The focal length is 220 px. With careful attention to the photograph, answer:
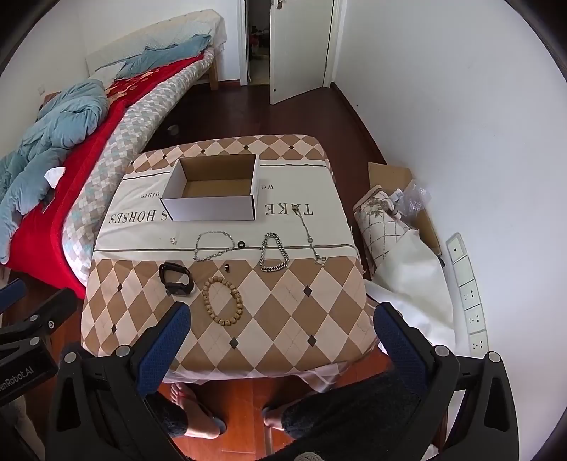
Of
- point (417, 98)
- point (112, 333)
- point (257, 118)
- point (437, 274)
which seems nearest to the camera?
point (112, 333)

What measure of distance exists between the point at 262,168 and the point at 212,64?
1.733m

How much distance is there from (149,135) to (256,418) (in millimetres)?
1139

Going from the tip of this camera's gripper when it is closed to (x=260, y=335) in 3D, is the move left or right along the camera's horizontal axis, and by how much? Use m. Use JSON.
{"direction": "left", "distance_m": 0.035}

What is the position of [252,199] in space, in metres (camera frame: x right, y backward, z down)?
(-0.052, -0.374, -0.073)

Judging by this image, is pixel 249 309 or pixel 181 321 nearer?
pixel 181 321

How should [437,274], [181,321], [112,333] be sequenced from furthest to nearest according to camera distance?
1. [437,274]
2. [112,333]
3. [181,321]

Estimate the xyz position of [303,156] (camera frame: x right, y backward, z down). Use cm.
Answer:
(5.5, -53.4, -21.8)

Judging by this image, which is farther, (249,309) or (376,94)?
(376,94)

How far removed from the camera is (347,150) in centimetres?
128.8

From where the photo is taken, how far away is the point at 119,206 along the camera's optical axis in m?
0.439

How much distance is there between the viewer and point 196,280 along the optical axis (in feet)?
1.183

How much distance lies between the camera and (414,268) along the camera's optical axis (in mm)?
643

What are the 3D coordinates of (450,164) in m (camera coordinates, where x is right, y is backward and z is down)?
(0.638, -0.605, -0.290)

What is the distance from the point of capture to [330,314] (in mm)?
340

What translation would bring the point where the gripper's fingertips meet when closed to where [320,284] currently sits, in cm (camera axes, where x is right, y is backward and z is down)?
(6.4, -23.6, 3.7)

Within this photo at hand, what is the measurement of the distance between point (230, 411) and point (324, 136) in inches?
62.78

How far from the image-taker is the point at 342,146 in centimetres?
130.7

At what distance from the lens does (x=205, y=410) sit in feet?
1.764

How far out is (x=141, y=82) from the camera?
948 millimetres

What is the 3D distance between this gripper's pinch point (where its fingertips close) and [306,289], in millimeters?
238

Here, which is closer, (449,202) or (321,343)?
(321,343)

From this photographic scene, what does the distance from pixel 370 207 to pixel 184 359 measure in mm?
760

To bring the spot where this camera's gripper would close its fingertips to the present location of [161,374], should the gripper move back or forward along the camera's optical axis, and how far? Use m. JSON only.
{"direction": "back", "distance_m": 0.062}

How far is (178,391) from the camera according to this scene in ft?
1.820

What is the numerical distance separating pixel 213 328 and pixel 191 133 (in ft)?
4.917

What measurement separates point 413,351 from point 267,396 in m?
0.737
